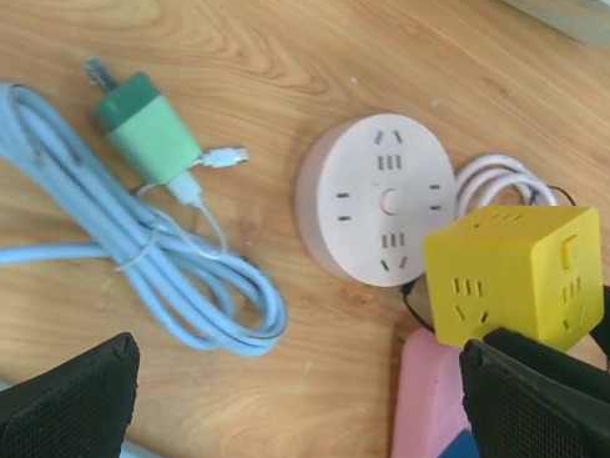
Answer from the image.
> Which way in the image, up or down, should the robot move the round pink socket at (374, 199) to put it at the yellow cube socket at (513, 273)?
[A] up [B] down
B
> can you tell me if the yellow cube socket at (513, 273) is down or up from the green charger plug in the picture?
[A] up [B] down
B
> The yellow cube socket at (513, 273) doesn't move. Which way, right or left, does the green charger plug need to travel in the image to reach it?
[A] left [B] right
B
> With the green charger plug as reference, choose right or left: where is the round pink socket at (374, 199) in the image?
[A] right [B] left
A
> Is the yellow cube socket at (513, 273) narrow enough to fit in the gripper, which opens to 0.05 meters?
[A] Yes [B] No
B
